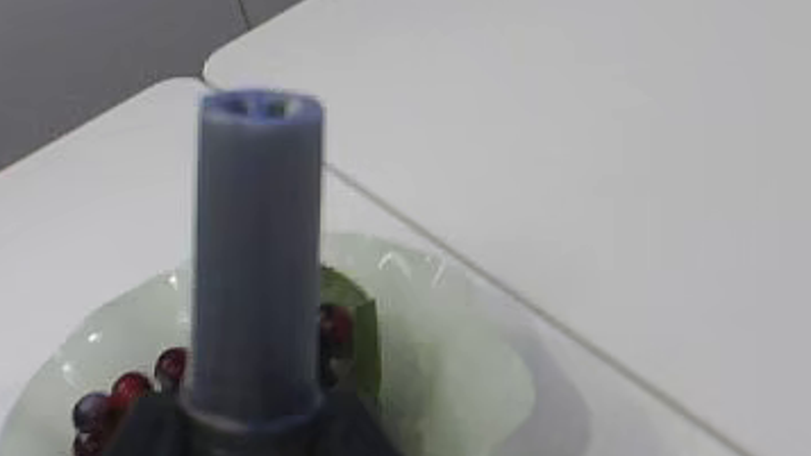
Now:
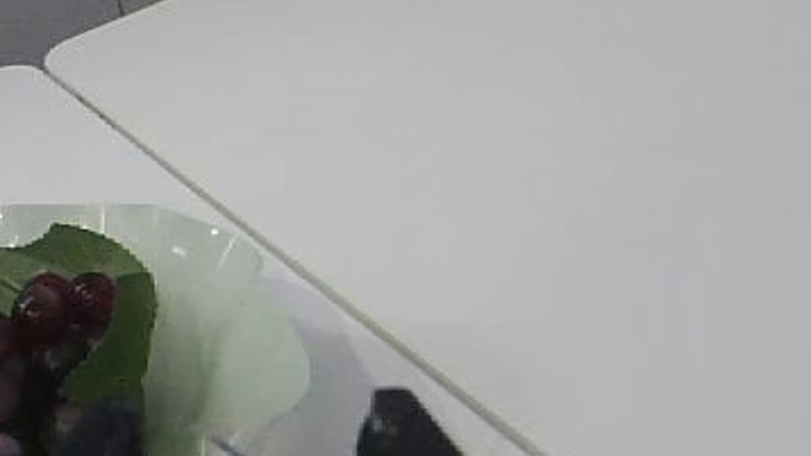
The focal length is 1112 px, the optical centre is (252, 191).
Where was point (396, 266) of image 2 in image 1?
[574, 265]
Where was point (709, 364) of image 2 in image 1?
out of view
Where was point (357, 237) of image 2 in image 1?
[533, 237]
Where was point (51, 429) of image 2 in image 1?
[324, 441]
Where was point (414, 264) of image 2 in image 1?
[591, 262]
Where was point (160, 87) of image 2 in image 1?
[316, 93]
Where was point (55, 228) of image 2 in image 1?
hidden
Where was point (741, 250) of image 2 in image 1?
out of view
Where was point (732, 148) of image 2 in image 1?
out of view
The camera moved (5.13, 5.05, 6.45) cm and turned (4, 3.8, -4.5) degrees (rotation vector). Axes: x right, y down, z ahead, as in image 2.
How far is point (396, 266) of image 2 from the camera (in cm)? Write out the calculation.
Match in image 1: (574, 265)
Lens distortion: small
Corrected for the turn = (574, 265) rotated by (-4, -3.8, 4.5) degrees = (488, 364)
Shift in y = 364 - 266 = 98 px
Pixels from centre = 364 - 191 = 173 px
Depth = (focal length * move down - pixels from centre * move ahead) / shift = (1112 * 5.05 - 173 * 6.45) / 98 = (5615.6 - 1115.85) / 98 = 4499.75 / 98 = 45.9 cm
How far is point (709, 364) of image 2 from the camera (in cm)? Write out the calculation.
Match in image 1: out of view, so can't triangulate
Depth by eye ≈ 37.9 cm
